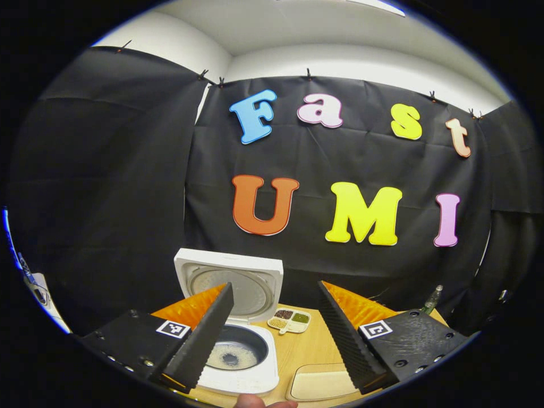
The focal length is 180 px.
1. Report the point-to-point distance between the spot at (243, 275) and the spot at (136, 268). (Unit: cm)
67.2 centimetres.
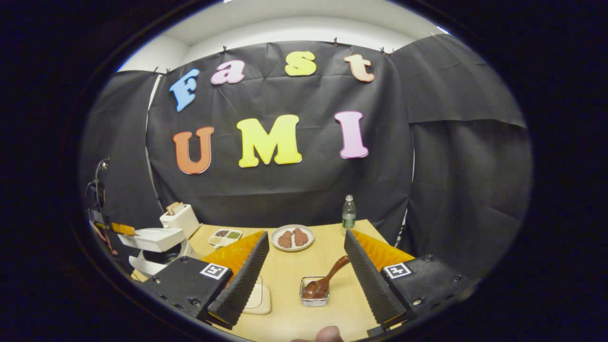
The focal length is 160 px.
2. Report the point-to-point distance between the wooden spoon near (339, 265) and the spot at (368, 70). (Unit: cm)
133.5 centimetres.
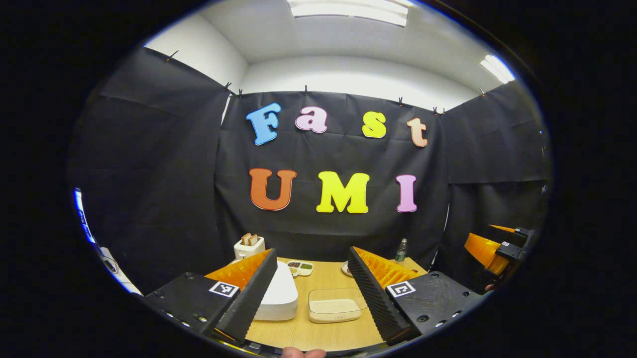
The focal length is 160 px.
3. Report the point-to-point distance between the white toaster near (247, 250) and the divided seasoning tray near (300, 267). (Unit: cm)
31.3 centimetres.
